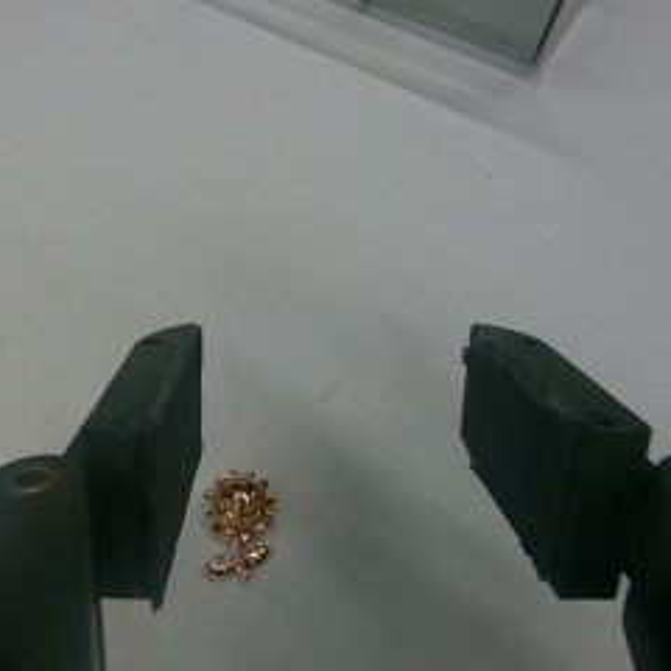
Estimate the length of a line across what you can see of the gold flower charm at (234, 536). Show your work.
True size: about 2.0 cm
Endpoints: (230, 573), (243, 473)
Size in pixels = sqrt((243 - 230)^2 + (573 - 473)^2) = 101 px
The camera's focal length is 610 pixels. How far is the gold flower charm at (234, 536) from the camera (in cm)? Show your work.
Distance from the camera = focal length * true size / size in pixels = 610 * 2.0 / 101 = 12.1 cm
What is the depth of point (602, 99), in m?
0.184
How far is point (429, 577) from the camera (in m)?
0.122
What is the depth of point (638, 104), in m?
0.183
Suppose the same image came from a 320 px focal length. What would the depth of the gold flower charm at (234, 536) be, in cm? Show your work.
Distance from the camera = focal length * true size / size in pixels = 320 * 2.0 / 101 = 6.3 cm
